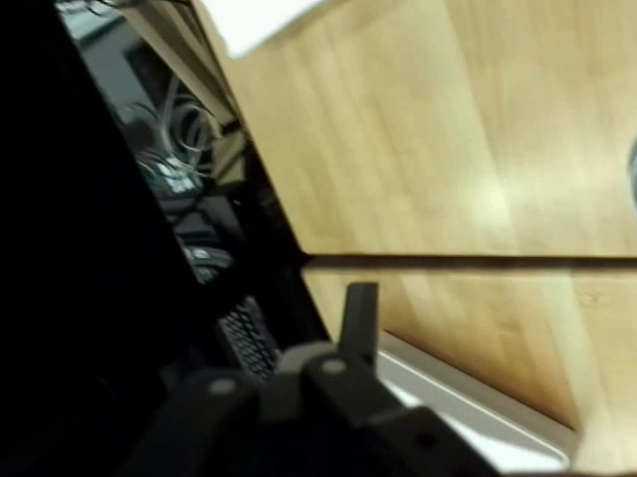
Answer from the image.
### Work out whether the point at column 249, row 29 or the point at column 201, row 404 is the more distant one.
It's the point at column 249, row 29.

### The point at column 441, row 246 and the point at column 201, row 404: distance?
Just about 43.9 cm.

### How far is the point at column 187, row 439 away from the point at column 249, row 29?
Straight line: 41.5 cm.

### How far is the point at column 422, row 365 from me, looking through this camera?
Estimated at 58.9 cm.

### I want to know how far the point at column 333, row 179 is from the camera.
The depth is 57.6 cm.

